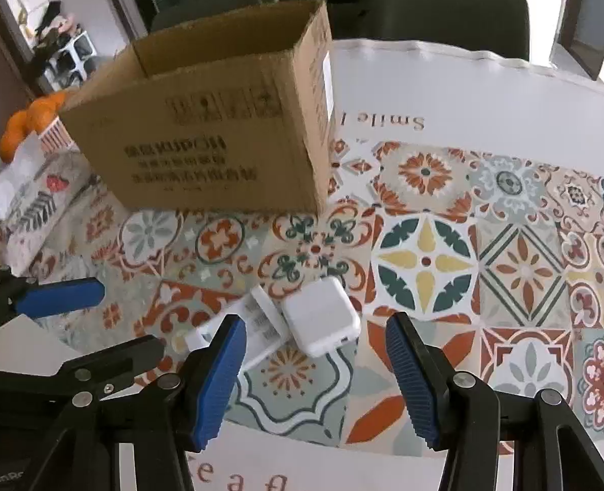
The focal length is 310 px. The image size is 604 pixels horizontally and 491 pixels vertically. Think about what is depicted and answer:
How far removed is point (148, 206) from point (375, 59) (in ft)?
1.306

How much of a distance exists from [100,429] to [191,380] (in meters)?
0.031

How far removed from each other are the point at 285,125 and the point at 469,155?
0.213 metres

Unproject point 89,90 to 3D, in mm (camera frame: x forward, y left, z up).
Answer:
(235, 218, 156)

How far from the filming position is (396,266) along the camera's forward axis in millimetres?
239

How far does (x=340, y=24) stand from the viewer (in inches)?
84.05

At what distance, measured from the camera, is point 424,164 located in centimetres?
29.0

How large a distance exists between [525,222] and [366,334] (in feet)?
0.601

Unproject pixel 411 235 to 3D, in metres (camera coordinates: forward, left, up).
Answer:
(0.251, -0.092, 0.008)

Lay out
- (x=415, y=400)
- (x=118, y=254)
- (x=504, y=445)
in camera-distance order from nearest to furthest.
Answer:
(x=415, y=400) → (x=504, y=445) → (x=118, y=254)

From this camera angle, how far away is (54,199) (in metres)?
0.334

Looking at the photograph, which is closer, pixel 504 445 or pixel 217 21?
pixel 504 445

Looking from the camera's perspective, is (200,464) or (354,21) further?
(354,21)

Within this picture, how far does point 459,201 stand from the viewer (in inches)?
10.26

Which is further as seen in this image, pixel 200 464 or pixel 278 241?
pixel 278 241

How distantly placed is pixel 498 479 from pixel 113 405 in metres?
0.232

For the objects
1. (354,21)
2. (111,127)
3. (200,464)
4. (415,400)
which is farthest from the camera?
(354,21)

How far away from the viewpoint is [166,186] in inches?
10.63

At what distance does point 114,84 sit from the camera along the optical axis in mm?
267

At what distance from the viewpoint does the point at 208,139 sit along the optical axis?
0.690 ft

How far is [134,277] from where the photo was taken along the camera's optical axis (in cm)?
27.8

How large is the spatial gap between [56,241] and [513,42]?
92.7 cm

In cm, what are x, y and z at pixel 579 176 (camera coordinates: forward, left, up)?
(24.8, -32.0, 7.9)
